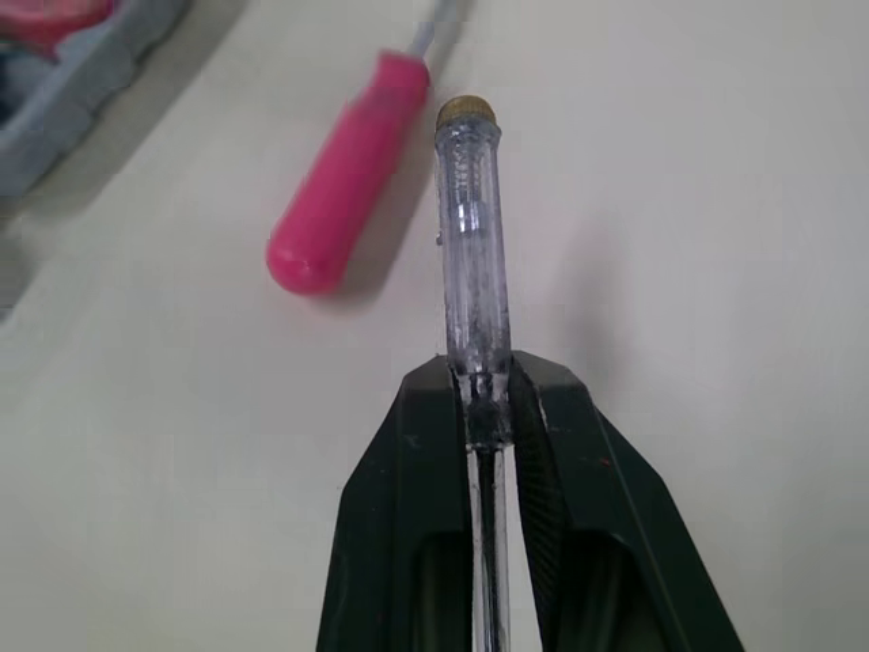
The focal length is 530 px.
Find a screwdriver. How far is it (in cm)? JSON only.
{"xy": [315, 237], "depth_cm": 14.8}
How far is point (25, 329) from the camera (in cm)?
15.7
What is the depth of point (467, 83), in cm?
18.5
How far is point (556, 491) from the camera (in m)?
0.063
